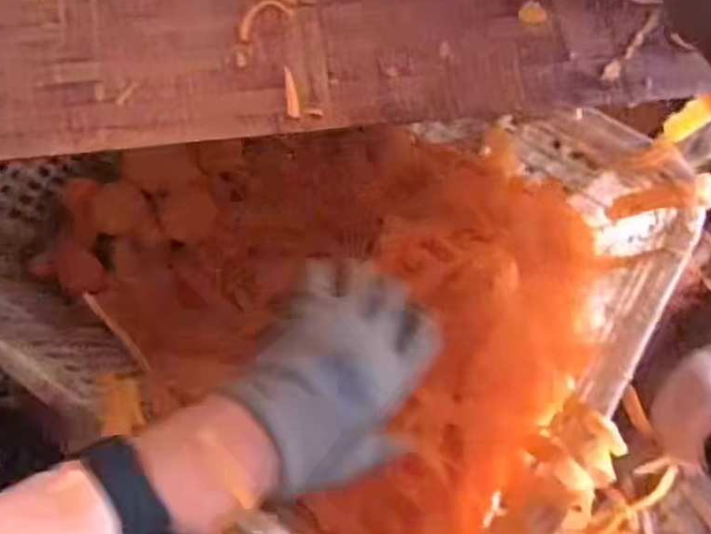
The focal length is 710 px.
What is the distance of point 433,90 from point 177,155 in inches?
15.29

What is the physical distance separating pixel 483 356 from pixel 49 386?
0.965 feet

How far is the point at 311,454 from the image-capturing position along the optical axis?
15.47 inches

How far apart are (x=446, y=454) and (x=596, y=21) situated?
11.79 inches

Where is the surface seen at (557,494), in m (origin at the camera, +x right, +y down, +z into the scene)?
(0.117, 0.132, 0.461)

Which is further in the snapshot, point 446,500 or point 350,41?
point 446,500

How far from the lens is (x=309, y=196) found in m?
0.676

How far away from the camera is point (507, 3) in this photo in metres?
0.433

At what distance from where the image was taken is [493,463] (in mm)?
512

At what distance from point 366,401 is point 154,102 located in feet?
0.700

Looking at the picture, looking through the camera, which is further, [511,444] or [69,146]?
[511,444]

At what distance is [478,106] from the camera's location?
0.426m

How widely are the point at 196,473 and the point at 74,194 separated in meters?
0.466

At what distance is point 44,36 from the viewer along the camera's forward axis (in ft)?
1.334

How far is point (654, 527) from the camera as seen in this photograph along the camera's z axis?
0.737 metres

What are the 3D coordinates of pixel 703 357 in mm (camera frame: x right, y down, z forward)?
(313, 77, 704)

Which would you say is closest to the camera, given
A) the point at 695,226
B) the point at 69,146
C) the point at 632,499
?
the point at 69,146

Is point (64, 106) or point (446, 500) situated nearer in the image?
point (64, 106)

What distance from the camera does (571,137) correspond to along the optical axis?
1.687 ft

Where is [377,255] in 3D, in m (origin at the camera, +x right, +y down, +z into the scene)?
(0.016, -0.013, 0.593)

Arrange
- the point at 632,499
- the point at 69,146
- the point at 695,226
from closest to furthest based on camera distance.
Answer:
1. the point at 69,146
2. the point at 695,226
3. the point at 632,499

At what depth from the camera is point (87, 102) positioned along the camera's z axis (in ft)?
1.318

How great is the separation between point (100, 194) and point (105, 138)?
0.345m
